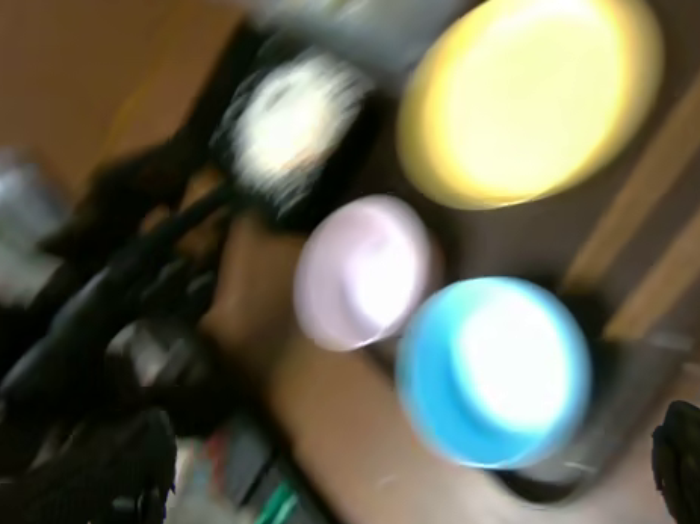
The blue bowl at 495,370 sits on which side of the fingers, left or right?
right
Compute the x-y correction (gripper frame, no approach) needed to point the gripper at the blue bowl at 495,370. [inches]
2.5 in right, 5.6 in down
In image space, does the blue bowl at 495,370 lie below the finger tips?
no
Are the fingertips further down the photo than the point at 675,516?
no
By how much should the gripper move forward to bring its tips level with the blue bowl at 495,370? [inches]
8.7 in
